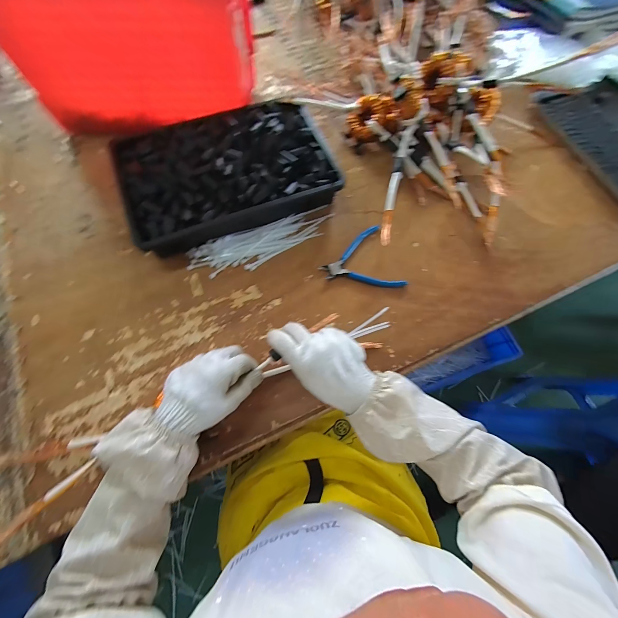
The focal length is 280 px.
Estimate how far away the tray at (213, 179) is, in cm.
52.5
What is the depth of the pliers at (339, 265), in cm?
50.6
